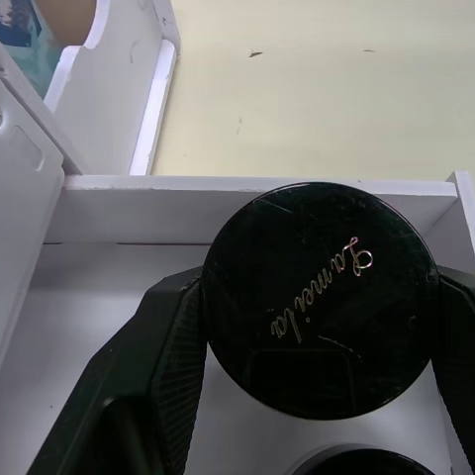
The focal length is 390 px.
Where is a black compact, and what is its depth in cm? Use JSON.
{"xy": [320, 298], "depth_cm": 7.8}
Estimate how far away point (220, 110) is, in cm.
20.7
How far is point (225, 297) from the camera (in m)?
0.08
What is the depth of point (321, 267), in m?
0.08
